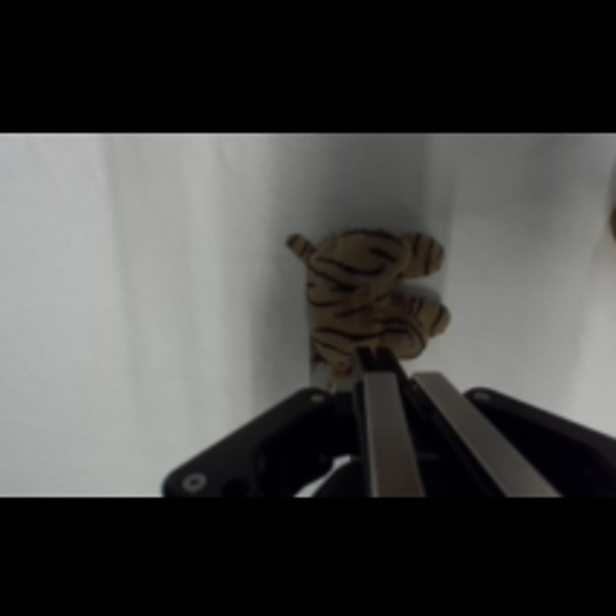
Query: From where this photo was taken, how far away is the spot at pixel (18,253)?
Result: The depth is 26.3 cm.
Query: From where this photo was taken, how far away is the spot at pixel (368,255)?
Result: The depth is 20.0 cm.
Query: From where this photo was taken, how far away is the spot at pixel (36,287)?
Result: The depth is 26.9 cm.
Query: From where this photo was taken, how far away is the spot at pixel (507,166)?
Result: The depth is 23.6 cm.
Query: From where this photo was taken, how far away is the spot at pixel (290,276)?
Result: The depth is 25.8 cm.
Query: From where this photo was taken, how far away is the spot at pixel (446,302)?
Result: The depth is 25.8 cm.
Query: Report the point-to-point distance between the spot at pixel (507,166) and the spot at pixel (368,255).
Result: 12.2 cm
